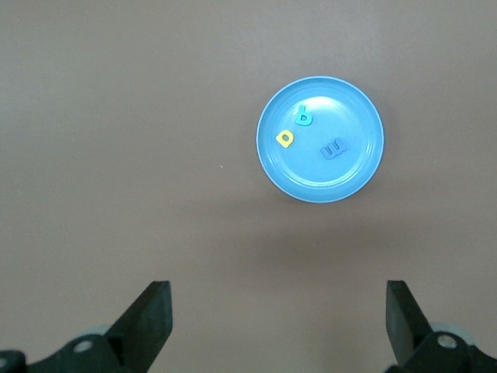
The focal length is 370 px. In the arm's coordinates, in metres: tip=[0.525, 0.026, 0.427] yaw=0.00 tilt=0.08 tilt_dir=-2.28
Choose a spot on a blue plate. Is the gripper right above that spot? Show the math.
Blue plate: pixel (320, 132)
Spot straight below the gripper: (311, 149)
Error right in the picture ≈ 0.015 m
Error up in the picture ≈ 0.027 m
Picture right, in the arm's axes = (cos(yaw), sin(yaw)) = (cos(0.00), sin(0.00)) = (1.000, 0.000)
Picture up, in the arm's axes = (-sin(yaw), cos(yaw)) = (0.000, 1.000)
Move = error right × picture right + error up × picture up = 0.015 × (1.000, 0.000) + 0.027 × (0.000, 1.000) = (0.015, 0.027) m
Goal = tip + move = (0.525, 0.026) + (0.015, 0.027) = (0.540, 0.053) m
Distance to move = √(0.015² + 0.027²) = 0.031 m
Lined up (within 0.02 m)? 0.031 ≥ 0.02, so no
